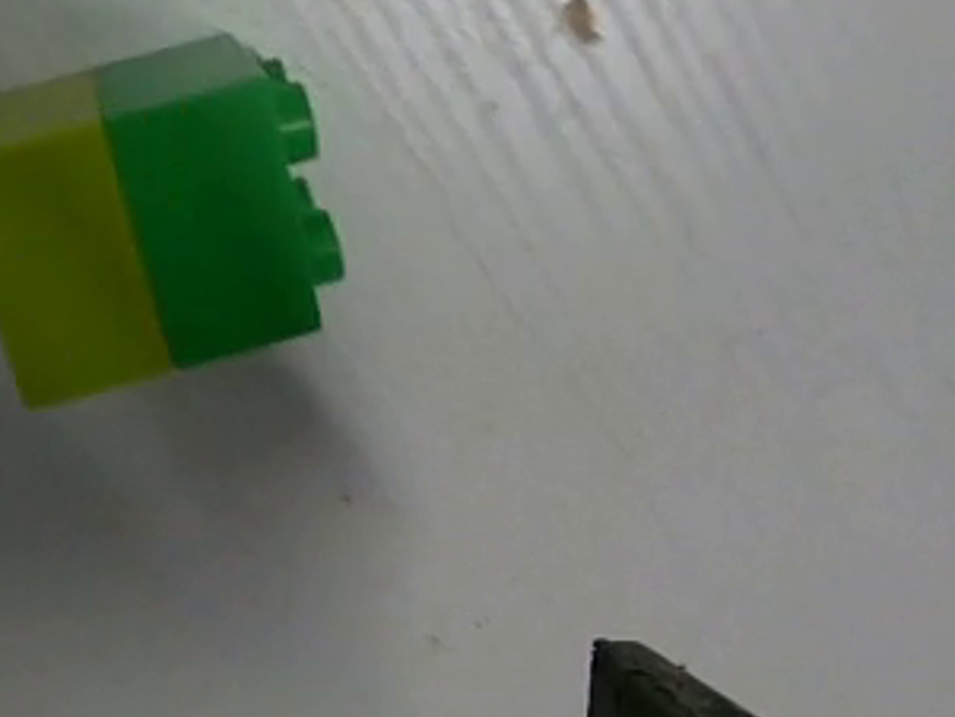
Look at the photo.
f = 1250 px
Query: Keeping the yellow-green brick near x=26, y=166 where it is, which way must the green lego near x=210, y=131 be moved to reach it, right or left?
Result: Left
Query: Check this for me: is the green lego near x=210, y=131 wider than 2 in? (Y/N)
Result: N
